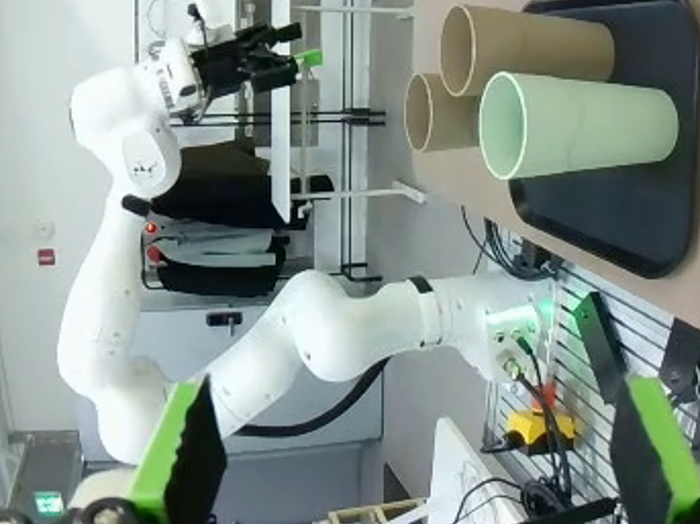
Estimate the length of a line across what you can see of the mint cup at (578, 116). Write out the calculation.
Real size ≈ 7.2 cm
Edge pixels: (578, 82), (578, 170)
Size in pixels = 170 − 82 = 88 px
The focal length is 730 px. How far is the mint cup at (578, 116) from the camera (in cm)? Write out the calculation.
Distance from the camera = focal length × real size ÷ size in pixels = 730 × 7.2 ÷ 88 = 59.7 cm
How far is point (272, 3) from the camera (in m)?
4.149
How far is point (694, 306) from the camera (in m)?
0.585
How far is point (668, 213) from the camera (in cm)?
61.7
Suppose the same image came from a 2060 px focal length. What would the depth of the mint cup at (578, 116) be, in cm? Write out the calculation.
Distance from the camera = focal length × real size ÷ size in pixels = 2060 × 7.2 ÷ 88 = 168.5 cm
